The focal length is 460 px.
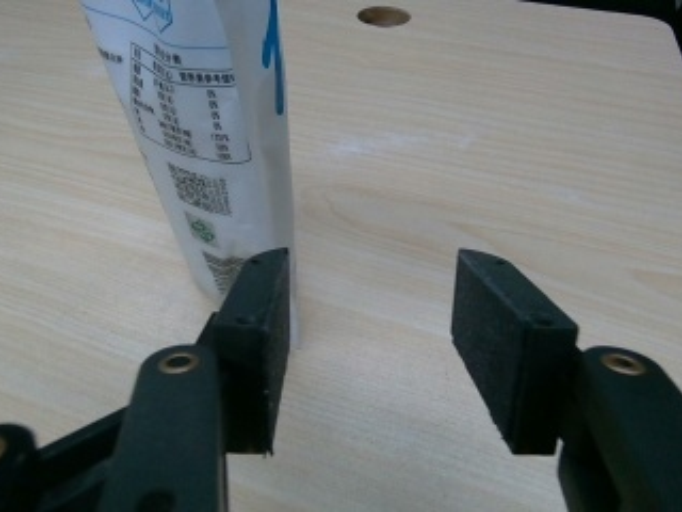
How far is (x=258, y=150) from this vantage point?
127 millimetres

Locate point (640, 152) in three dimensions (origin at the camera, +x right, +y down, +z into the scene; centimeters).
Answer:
(18.4, -6.3, 28.5)

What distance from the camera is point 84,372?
0.600ft

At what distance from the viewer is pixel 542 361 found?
2.87 inches

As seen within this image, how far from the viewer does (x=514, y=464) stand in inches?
6.36

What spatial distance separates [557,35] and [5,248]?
1.429ft

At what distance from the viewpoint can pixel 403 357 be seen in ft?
0.62

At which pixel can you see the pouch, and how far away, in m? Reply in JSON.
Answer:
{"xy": [201, 137], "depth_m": 0.124}

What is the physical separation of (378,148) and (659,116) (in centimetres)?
19.6

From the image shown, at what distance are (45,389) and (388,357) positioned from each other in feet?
0.45

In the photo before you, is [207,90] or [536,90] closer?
[207,90]

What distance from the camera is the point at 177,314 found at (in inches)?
7.94

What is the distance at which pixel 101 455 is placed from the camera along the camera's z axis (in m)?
0.07

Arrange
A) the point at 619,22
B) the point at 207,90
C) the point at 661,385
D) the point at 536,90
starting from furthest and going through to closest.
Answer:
the point at 619,22 > the point at 536,90 > the point at 207,90 > the point at 661,385

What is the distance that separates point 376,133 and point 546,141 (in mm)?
107

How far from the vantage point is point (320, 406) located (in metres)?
0.17

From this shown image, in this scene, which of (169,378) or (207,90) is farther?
(207,90)

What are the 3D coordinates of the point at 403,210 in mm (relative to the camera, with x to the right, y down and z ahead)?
(33, -24, 248)
